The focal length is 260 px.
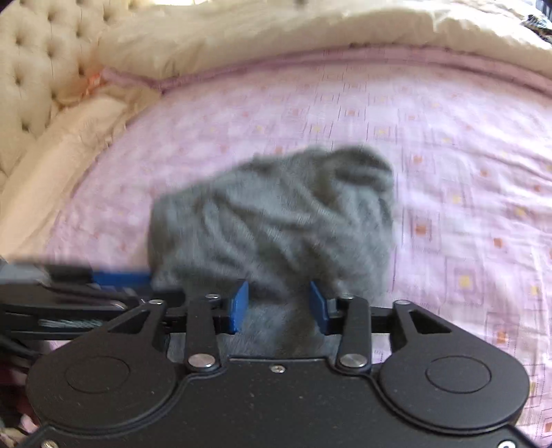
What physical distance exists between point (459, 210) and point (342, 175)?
12.8 centimetres

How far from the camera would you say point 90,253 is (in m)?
0.300

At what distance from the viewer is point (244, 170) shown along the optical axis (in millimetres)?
253

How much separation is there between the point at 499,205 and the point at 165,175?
0.422 m

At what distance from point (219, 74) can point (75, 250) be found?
0.476 meters

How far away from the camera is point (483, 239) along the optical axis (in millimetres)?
183

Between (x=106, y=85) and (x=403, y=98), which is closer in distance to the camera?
(x=403, y=98)

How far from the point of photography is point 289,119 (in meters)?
0.345

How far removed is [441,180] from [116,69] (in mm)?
820

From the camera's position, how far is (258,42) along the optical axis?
43.5 cm

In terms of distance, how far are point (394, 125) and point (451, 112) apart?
10.4 centimetres

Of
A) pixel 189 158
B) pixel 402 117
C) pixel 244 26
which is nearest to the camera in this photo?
pixel 402 117

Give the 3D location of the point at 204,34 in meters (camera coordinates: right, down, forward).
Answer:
(-0.187, -0.478, 0.490)

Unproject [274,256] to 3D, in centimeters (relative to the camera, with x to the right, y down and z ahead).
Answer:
(-0.3, 1.9, 16.9)

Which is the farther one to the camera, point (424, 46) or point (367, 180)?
point (424, 46)

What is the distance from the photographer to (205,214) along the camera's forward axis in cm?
22.0

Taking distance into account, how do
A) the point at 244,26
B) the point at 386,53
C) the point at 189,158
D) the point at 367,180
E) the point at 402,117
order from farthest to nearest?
1. the point at 244,26
2. the point at 386,53
3. the point at 189,158
4. the point at 402,117
5. the point at 367,180

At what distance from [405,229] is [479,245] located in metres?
0.076

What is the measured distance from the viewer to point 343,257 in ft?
0.523

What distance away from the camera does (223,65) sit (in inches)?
19.41

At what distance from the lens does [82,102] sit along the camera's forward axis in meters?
0.535

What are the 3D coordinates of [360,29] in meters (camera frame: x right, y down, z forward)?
(0.154, -0.380, 0.370)

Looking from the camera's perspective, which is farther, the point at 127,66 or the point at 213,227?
the point at 127,66
